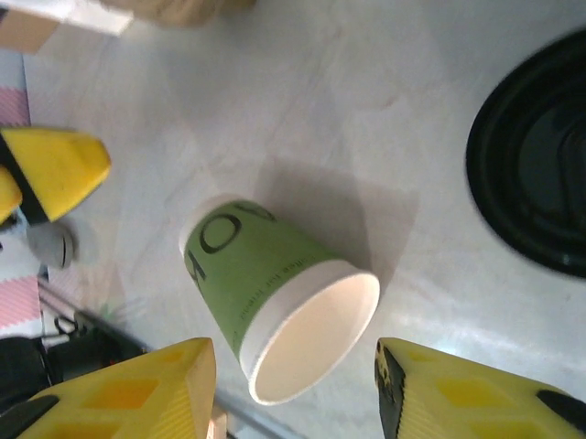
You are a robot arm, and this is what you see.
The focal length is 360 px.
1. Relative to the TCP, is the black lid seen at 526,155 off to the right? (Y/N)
Y
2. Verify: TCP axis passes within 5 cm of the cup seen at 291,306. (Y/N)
Y
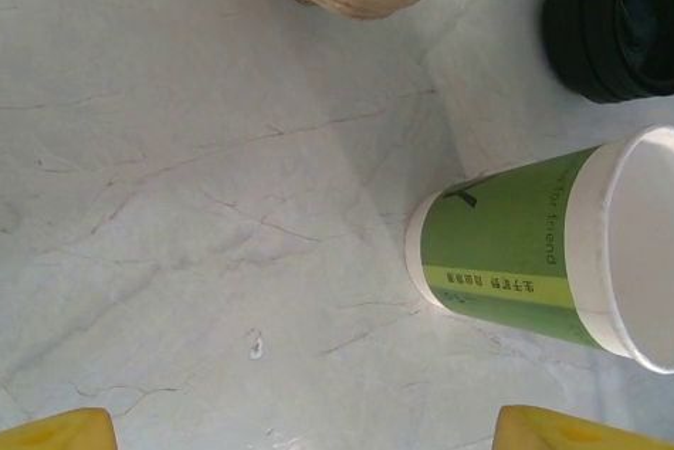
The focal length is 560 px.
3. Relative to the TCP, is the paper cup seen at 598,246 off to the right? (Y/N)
Y
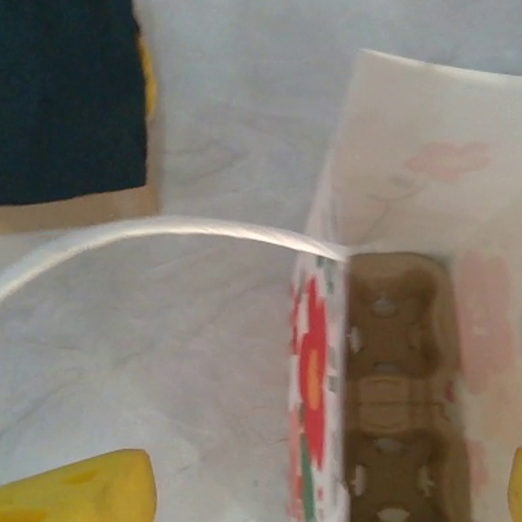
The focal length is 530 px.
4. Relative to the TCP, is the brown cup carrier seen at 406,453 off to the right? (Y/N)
Y
